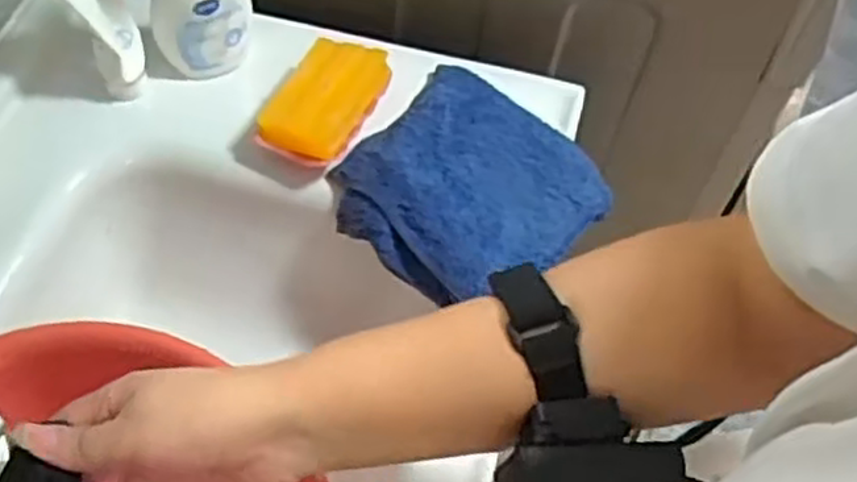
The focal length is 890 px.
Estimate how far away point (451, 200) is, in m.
0.71
